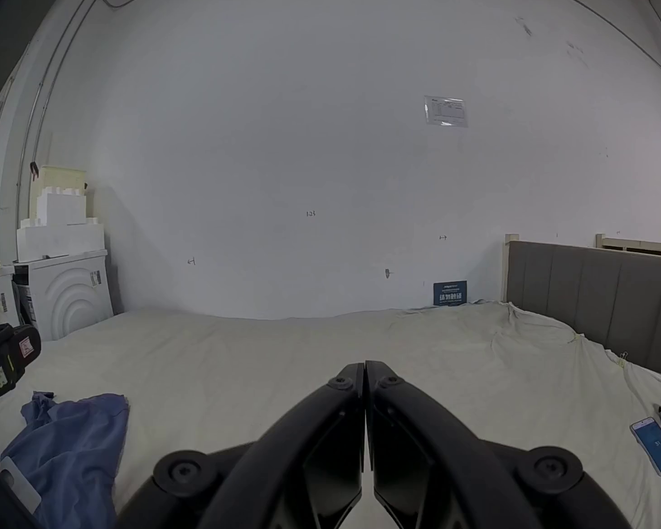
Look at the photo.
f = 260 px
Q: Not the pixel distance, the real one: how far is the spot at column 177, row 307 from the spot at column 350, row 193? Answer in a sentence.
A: The spot at column 177, row 307 and the spot at column 350, row 193 are 110.2 centimeters apart.
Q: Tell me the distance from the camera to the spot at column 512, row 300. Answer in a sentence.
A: The camera sees the spot at column 512, row 300 at a depth of 96.5 centimeters.
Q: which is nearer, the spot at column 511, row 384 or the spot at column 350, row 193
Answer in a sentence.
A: From the camera's viewpoint, the closer of the spot at column 511, row 384 and the spot at column 350, row 193 is the spot at column 511, row 384.
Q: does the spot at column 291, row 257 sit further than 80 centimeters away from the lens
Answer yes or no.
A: yes
